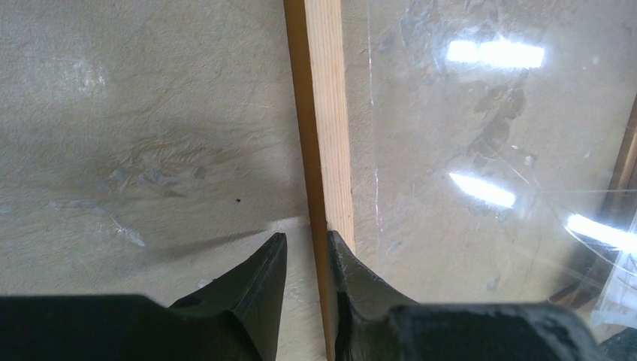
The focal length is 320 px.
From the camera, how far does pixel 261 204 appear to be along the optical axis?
0.499ft

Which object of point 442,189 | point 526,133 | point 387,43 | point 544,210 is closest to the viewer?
point 387,43

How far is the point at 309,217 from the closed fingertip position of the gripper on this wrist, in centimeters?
2.0

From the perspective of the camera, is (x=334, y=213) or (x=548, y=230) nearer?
(x=334, y=213)

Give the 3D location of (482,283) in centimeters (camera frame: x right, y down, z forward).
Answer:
(13.2, 8.3, 26.6)

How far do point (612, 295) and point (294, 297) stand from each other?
1.523 ft

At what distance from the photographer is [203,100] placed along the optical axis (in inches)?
4.96

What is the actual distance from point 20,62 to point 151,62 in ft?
0.12

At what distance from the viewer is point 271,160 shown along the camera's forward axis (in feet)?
0.48

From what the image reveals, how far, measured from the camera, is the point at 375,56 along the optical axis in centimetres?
15.3

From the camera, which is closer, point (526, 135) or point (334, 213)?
point (334, 213)

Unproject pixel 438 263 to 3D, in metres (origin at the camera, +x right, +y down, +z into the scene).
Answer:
(0.082, 0.057, 0.229)

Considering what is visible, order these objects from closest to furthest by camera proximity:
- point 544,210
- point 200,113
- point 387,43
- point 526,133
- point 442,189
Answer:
point 200,113 < point 387,43 < point 442,189 < point 526,133 < point 544,210

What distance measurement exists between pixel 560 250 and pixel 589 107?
0.14 metres

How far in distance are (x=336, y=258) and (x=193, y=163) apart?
0.07 meters

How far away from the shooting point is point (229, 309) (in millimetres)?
63

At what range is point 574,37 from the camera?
8.44 inches

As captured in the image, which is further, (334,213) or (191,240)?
(334,213)

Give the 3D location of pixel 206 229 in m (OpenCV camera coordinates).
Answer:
(-0.052, 0.021, 0.144)

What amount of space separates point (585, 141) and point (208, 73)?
0.30 metres

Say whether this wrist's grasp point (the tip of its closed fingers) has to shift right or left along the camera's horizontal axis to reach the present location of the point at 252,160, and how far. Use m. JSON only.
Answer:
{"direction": "left", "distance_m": 0.024}

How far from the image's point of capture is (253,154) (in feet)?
0.47

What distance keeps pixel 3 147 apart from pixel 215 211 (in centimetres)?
7.2

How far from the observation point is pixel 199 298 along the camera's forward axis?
0.07 meters

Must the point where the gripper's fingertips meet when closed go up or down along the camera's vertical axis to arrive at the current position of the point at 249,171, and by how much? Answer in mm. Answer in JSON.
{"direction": "up", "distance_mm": 31}

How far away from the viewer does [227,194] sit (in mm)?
143

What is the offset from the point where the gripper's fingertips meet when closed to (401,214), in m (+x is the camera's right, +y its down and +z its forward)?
(0.055, -0.006, 0.048)
